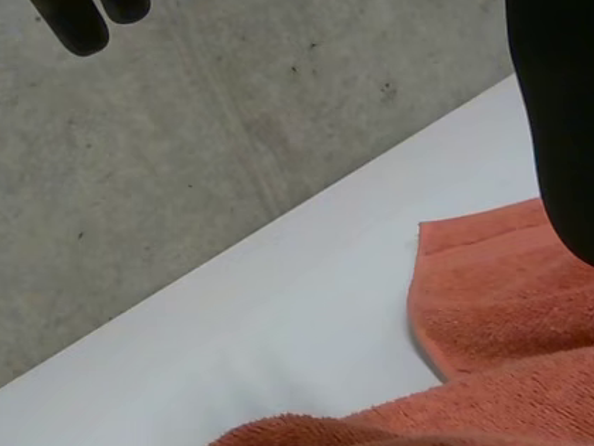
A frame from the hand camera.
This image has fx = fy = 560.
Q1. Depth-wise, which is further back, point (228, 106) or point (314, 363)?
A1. Point (228, 106)

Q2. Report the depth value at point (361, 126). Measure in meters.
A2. Approx. 0.720 metres

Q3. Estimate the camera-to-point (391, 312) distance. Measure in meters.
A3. Approx. 0.403 metres

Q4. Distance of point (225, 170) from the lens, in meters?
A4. Approx. 0.655 metres

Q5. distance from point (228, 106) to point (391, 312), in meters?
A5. Approx. 0.345 metres

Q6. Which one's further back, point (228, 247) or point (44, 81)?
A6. Point (228, 247)

